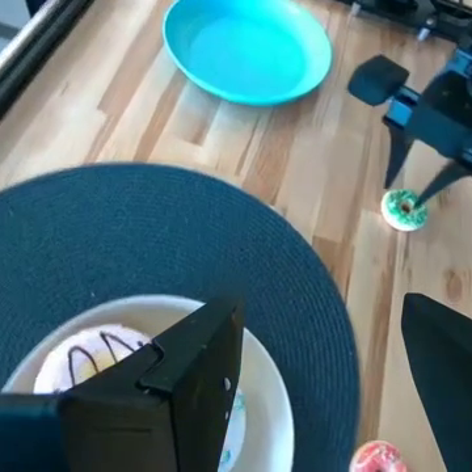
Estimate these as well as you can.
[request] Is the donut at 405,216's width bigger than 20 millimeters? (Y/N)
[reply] Y
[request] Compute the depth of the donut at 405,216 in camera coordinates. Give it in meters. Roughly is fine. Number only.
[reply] 0.45
